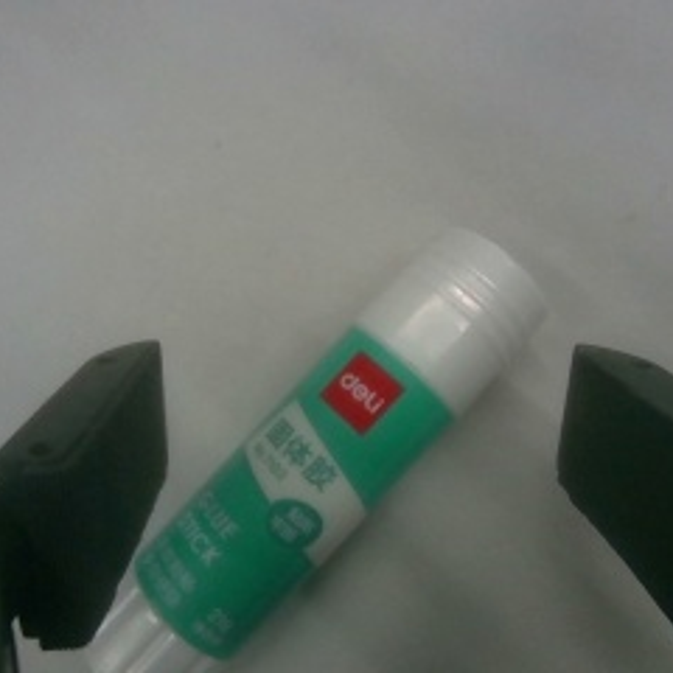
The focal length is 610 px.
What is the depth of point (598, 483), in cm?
8.3
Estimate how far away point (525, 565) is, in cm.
11.3
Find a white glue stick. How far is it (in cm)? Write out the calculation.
Position in the image: (332, 450)
Edges: (261, 426), (364, 521)
Apparent span = √((364 − 261)² + (521 − 426)²) = 140 px
Actual span ≈ 2.4 cm
Distance = focal length × actual span ÷ apparent span = 610 × 2.4 ÷ 140 = 10.5 cm
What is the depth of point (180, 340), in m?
0.133
